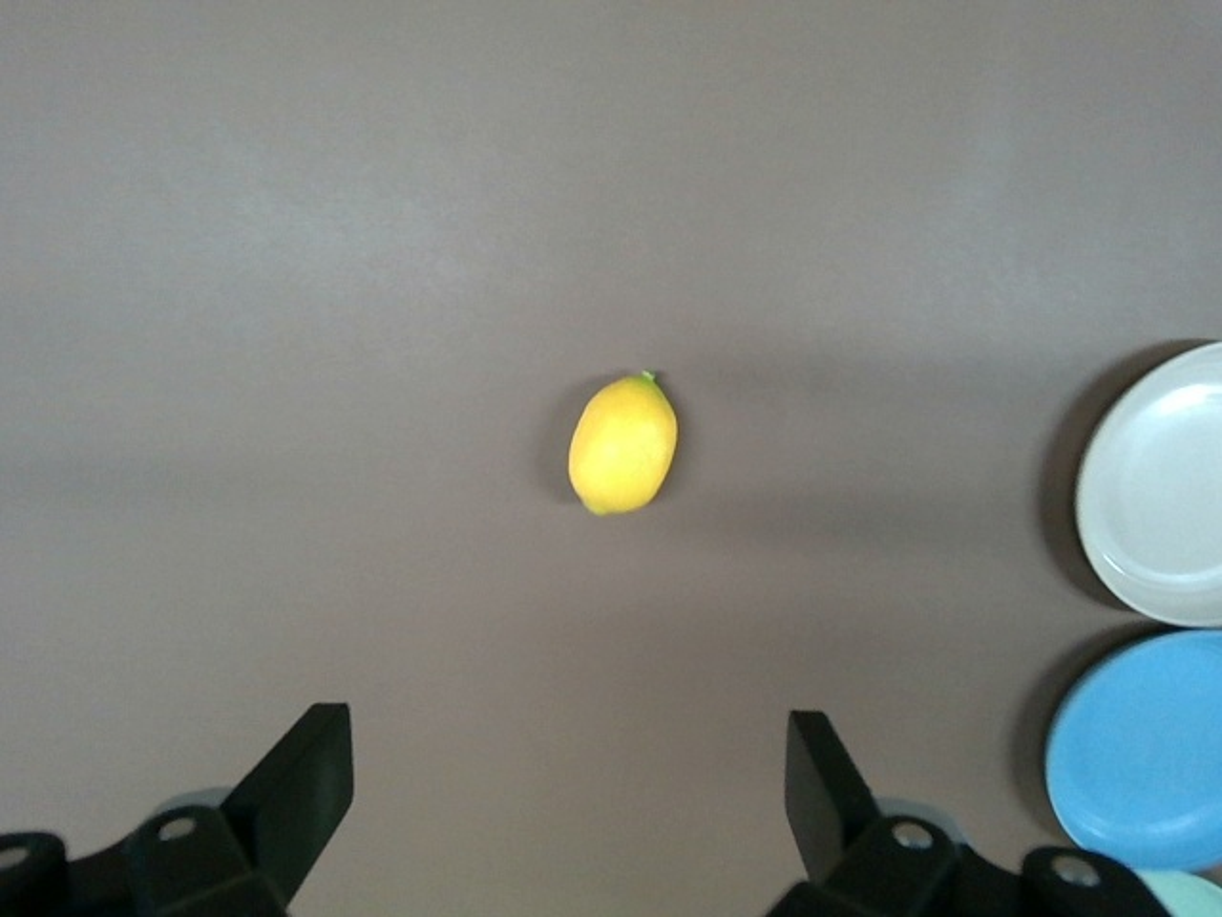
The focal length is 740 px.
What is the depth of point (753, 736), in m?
0.548
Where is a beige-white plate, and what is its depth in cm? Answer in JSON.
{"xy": [1159, 486], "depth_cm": 50.4}
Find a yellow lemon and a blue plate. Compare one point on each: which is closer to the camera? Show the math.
Yellow lemon: pixel (625, 446), depth: about 43.8 cm
Blue plate: pixel (1144, 751), depth: about 55.2 cm
Comparison: 43.8 < 55.2
Closer: yellow lemon
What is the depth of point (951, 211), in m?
0.475
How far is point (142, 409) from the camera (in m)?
0.485
